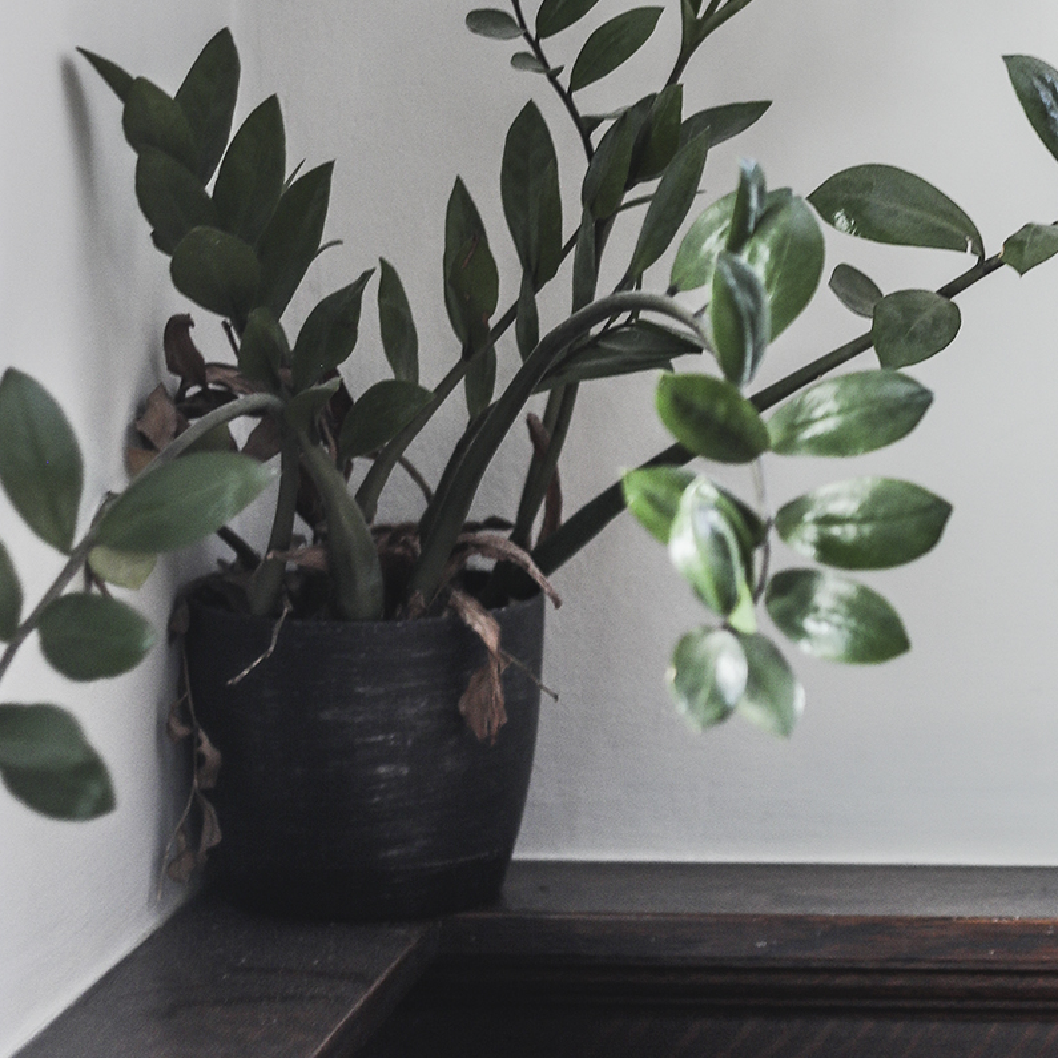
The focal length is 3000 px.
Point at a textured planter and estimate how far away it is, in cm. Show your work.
Location: (361, 761)
Endpoints: (197, 717), (526, 801)
Span in pixels = √((526 - 197)² + (801 - 717)²) = 340 px
Physical span ≈ 16.8 cm
Depth = focal length · physical span / span in pixels = 3000 · 16.8 / 340 = 148.2 cm
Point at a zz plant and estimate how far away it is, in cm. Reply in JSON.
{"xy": [568, 325], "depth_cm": 148.6}
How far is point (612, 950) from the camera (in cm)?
157.7
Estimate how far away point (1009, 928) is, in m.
1.570
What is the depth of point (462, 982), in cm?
158.8
